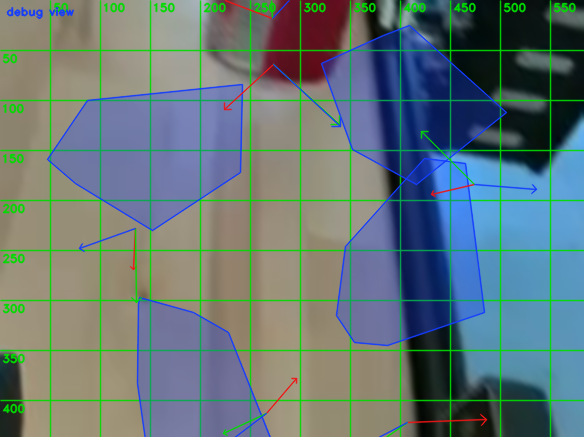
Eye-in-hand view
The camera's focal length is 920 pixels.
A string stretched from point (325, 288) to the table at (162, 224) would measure 0.085 meters.
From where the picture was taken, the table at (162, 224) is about 0.440 meters away.
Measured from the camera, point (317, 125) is 0.521 meters away.
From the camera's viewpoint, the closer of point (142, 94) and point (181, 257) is point (181, 257).
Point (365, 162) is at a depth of 0.513 meters.
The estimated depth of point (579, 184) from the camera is 1.920 meters.
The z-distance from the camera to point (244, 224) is 0.456 meters.
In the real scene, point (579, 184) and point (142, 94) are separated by 1.573 meters, point to point.
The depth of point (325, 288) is 0.446 meters.
